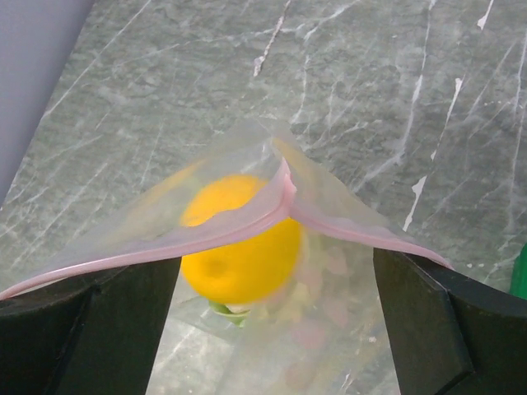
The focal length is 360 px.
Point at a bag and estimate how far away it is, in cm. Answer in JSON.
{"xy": [293, 331], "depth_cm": 37.9}
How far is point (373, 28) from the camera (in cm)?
40.9
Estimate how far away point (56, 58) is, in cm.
50.3
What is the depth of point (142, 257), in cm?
11.1
